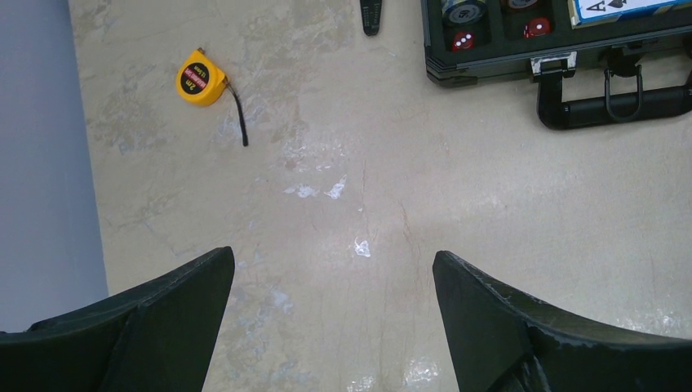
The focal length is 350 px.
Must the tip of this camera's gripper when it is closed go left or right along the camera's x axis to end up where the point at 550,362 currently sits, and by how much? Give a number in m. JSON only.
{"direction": "right", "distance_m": 0.044}

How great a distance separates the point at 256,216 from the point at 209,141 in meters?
0.114

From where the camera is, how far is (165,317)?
0.092 metres

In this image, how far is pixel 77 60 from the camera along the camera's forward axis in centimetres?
49.7

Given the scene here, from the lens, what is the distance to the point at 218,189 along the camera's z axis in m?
0.423

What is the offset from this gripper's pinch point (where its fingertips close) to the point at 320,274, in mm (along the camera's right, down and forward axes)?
(-25, 60, 235)

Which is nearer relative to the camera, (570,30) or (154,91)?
(570,30)

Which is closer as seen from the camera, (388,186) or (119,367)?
(119,367)

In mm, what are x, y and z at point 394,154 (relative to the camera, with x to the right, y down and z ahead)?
(47, -46, 376)

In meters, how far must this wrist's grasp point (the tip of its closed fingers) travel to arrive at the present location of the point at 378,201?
0.232

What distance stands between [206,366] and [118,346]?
0.171ft

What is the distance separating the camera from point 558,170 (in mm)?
337

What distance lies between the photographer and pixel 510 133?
0.350 m

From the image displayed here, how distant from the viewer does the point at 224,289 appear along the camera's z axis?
0.448 feet

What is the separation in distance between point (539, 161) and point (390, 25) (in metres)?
0.215

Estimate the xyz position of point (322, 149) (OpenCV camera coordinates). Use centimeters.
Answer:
(-3.1, -5.4, 39.6)

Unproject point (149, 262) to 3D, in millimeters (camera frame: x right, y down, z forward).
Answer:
(-250, 81, 437)

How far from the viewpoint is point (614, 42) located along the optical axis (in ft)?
0.940

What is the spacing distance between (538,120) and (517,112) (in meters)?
0.021

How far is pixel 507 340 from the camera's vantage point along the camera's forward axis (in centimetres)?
8.0

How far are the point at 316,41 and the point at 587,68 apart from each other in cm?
28.1

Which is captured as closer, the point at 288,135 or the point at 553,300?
the point at 553,300

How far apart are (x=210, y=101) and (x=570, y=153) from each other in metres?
0.401

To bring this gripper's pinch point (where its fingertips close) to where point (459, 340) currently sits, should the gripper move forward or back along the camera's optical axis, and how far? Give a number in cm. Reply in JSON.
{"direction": "back", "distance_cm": 3.5}

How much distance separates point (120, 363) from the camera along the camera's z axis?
0.242ft

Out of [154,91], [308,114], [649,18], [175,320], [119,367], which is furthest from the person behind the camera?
[154,91]

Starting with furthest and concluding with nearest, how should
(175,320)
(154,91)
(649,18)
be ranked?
1. (154,91)
2. (649,18)
3. (175,320)
